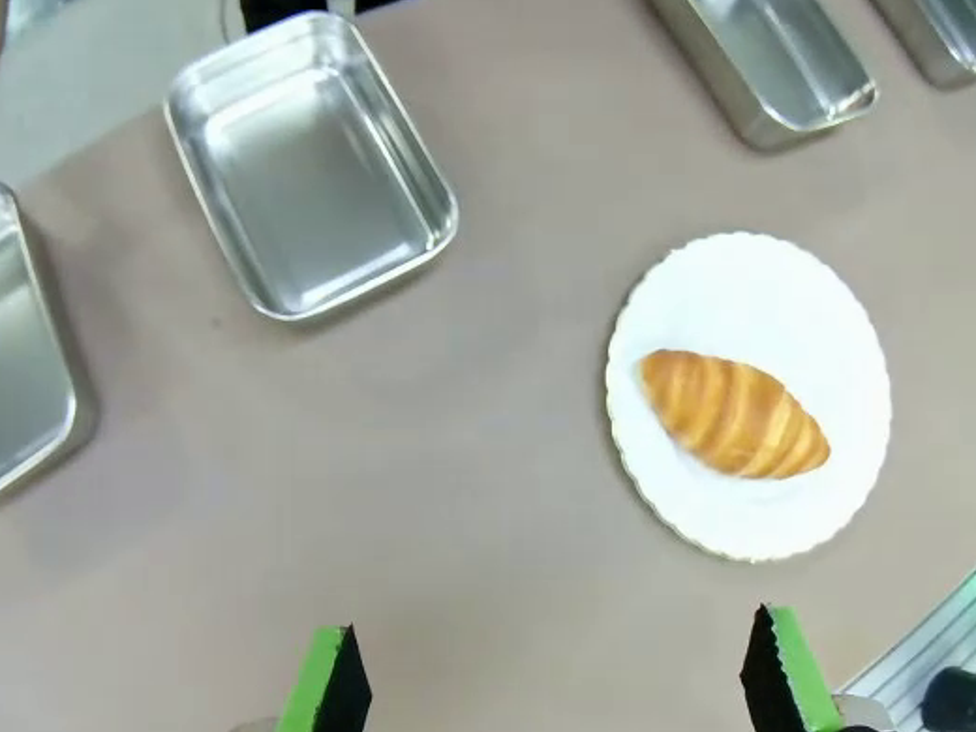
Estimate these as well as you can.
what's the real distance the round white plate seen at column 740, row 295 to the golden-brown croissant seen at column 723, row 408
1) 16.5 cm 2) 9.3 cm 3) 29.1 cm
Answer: 2) 9.3 cm
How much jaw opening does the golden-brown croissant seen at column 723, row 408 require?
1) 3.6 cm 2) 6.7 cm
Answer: 2) 6.7 cm
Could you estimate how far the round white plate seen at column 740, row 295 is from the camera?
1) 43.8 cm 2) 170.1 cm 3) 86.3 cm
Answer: 1) 43.8 cm
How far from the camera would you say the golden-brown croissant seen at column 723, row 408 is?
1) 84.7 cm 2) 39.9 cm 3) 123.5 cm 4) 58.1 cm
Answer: 2) 39.9 cm
